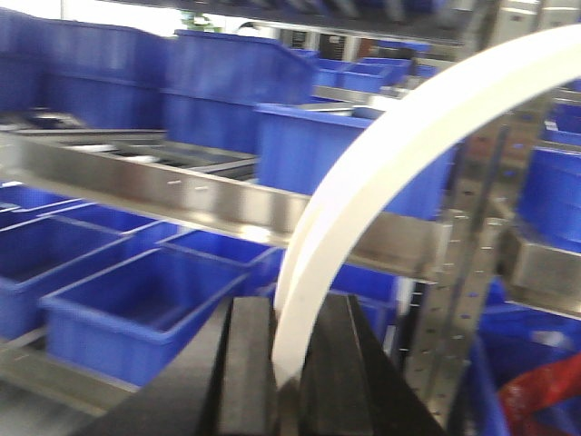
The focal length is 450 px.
1. Give me the depth of the spot at <366, 197>.
7.9 centimeters
2. What's the depth of the white PVC pipe at <363, 173> in this frame?
8.0 centimeters
3. What depth would a depth sensor at the camera report for the spot at <275, 222>?
82.7 centimeters
4. Depth order question: does the spot at <503, 103> come after the spot at <390, 252> going away from the camera?
No
5. The spot at <275, 222> is how far from the white PVC pipe at <363, 173>?
74.8 centimeters
